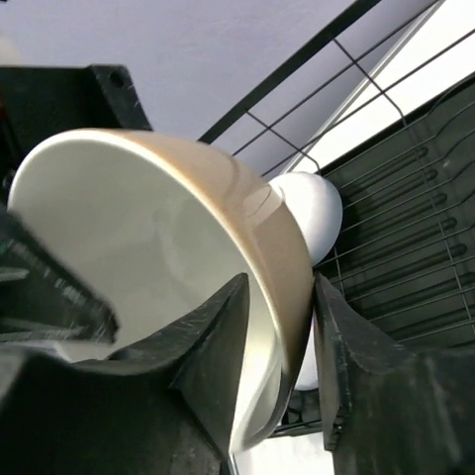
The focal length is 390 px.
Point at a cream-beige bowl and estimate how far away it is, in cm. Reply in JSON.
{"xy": [154, 217], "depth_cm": 17.3}
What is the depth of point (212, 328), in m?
0.091
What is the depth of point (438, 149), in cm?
41.3
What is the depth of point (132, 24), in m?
0.449
